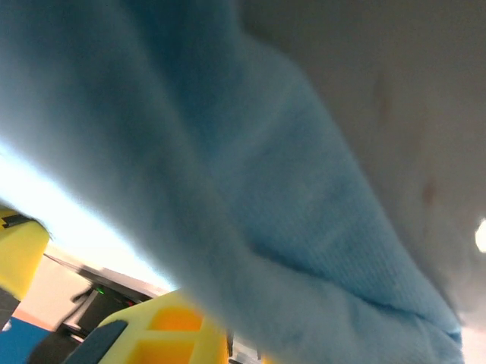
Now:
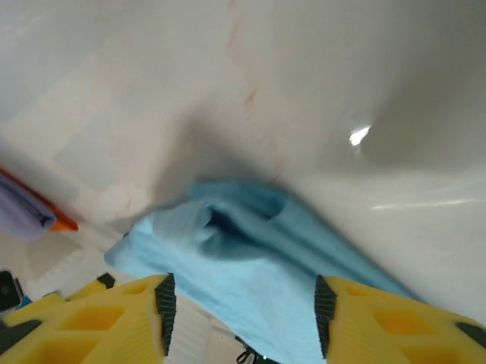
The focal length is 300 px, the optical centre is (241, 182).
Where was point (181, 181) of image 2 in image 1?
out of view
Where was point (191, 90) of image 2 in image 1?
out of view
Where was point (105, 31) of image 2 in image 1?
out of view
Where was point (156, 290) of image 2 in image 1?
on the gripper
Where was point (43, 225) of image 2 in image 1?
out of view
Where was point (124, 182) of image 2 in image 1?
out of view
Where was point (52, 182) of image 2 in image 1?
out of view
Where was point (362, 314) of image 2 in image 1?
on the gripper
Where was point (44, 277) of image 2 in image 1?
out of view
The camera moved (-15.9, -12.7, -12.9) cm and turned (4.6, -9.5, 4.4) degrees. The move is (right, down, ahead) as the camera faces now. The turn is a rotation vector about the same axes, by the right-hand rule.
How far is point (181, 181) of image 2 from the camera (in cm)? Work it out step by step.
Same point in image 1: out of view, so can't triangulate
Depth by eye ≈ 14.8 cm
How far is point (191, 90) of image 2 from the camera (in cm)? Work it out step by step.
Same point in image 1: out of view, so can't triangulate
Depth by eye ≈ 9.2 cm
